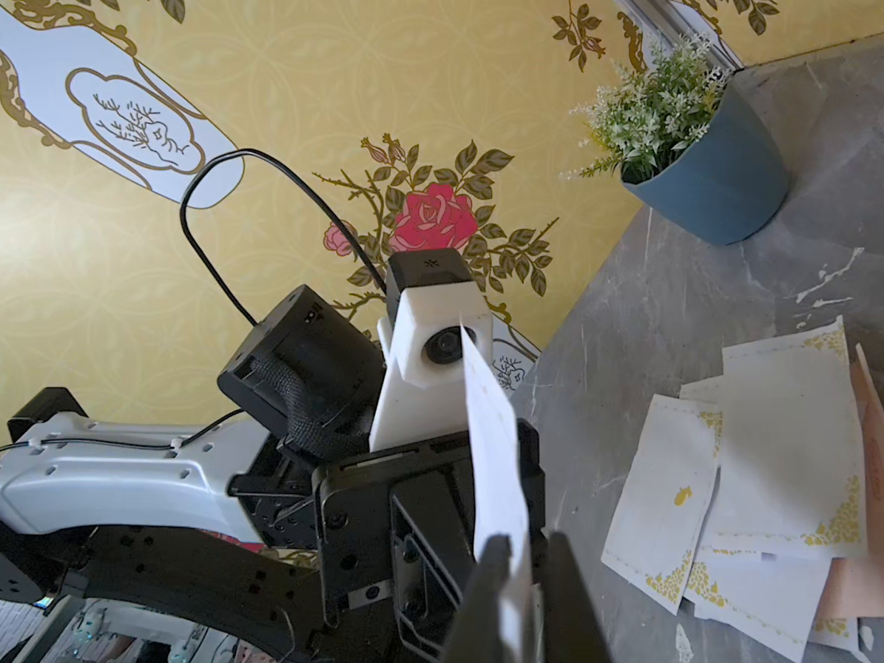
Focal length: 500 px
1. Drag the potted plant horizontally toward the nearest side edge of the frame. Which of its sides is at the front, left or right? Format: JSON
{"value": "right"}
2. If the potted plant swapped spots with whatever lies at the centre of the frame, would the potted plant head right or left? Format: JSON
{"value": "left"}
